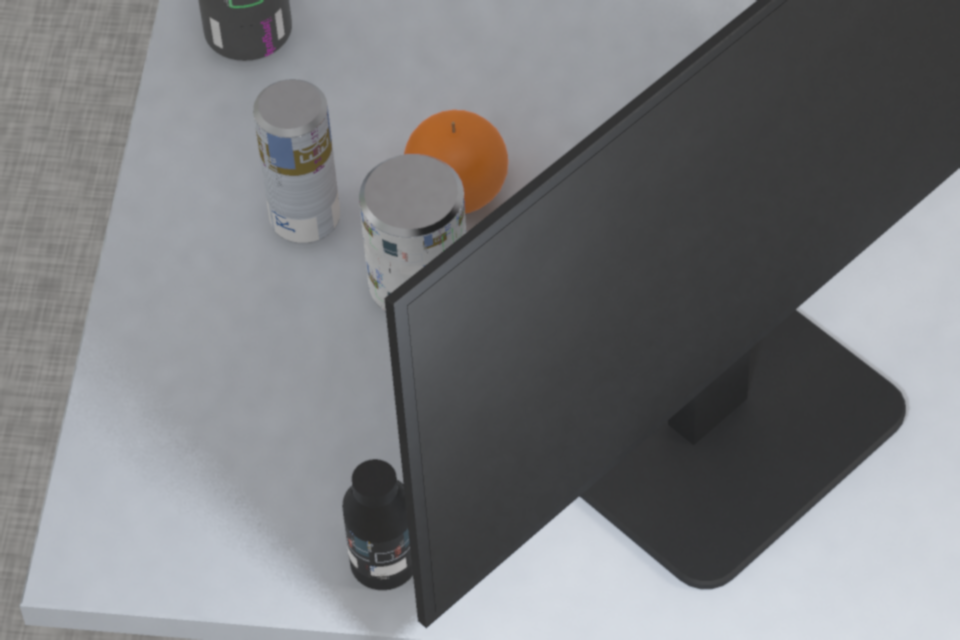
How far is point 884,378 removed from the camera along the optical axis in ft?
7.064

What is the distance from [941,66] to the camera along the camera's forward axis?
2017 mm

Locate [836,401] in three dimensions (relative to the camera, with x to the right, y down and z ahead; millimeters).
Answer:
(252, 58, 2143)

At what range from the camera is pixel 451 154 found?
2.209 m

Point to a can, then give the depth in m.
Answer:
(297, 160), 2.166 m

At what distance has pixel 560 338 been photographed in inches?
72.38

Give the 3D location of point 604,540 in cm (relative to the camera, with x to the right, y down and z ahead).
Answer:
(8.6, 15.2, 209.6)

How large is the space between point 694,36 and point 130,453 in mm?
558

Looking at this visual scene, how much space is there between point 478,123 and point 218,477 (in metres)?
0.326

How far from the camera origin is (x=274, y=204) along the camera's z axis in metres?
2.220

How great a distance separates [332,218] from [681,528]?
364mm

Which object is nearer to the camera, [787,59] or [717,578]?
[787,59]

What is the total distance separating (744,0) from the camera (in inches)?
93.46

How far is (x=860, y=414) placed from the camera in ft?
7.008

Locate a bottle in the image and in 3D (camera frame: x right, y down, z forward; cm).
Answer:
(377, 527), at (-6.8, 13.8, 201.5)

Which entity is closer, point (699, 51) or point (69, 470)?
point (699, 51)

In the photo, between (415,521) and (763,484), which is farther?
(763,484)

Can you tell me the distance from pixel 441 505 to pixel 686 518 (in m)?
0.288

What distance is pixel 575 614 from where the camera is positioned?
2063 mm
